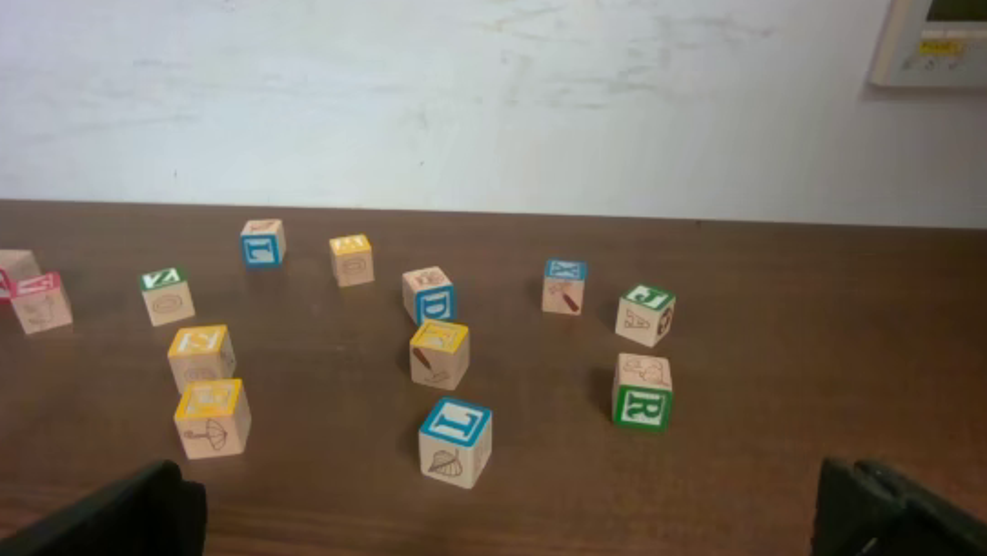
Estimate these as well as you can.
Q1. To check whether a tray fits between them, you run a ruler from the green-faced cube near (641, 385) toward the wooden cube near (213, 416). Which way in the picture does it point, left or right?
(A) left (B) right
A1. A

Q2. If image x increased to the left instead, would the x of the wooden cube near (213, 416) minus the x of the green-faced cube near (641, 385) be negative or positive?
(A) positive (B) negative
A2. A

